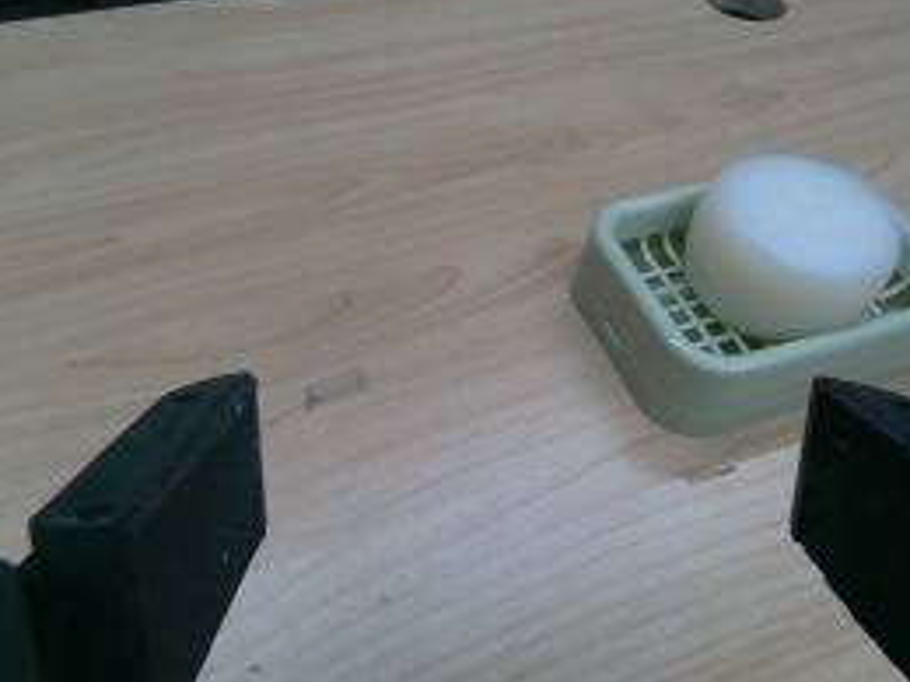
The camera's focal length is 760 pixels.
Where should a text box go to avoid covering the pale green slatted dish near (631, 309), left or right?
left
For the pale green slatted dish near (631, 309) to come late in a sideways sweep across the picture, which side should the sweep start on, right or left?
left
